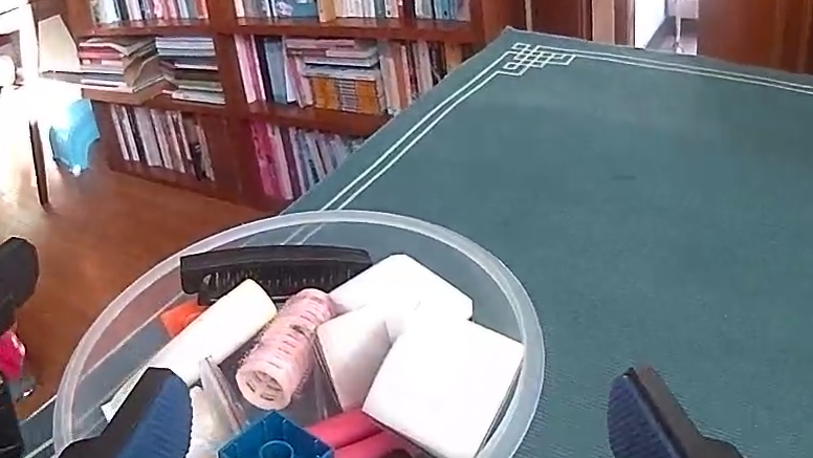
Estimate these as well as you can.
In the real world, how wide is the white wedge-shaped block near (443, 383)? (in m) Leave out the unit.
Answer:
0.048
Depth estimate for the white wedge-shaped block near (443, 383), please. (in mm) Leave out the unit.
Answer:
237
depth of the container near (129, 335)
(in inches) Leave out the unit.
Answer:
12.8
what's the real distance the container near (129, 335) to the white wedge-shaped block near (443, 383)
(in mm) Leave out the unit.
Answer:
184
